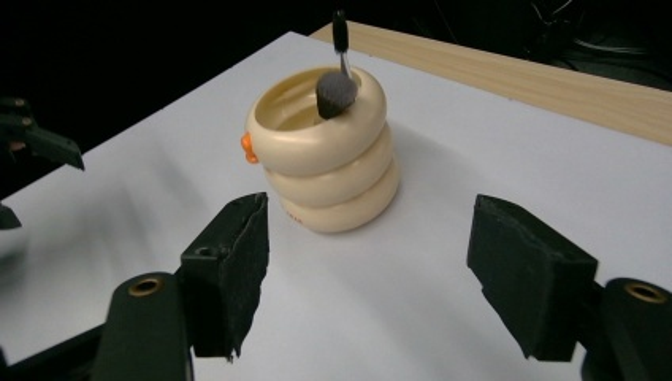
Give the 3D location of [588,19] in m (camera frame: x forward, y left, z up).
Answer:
(1.387, -1.027, 0.691)

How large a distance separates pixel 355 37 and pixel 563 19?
1214 millimetres

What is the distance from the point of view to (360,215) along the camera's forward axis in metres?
0.258

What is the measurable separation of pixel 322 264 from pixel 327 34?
0.460m

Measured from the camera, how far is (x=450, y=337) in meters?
0.203

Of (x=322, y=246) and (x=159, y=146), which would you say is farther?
(x=159, y=146)

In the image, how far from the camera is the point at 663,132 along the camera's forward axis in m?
0.286

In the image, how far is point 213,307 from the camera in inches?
2.71

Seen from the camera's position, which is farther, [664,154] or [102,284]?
[102,284]

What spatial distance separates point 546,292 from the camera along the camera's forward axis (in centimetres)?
6.7

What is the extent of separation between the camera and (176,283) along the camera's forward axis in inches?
2.61

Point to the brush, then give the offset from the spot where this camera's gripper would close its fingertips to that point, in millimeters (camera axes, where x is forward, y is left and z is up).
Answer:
(336,88), offset (76, 8, 62)

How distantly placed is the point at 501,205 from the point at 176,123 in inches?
18.98

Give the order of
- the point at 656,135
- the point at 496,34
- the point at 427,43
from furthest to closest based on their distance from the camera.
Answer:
the point at 496,34 → the point at 427,43 → the point at 656,135

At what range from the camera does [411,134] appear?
1.097 ft

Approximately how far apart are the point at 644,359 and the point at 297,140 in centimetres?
18.4

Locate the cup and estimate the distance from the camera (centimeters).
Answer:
(325, 159), 21.5 centimeters

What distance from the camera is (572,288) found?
0.066 meters

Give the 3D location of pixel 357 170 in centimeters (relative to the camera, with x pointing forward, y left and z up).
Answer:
(23.1, -1.5, 1.3)
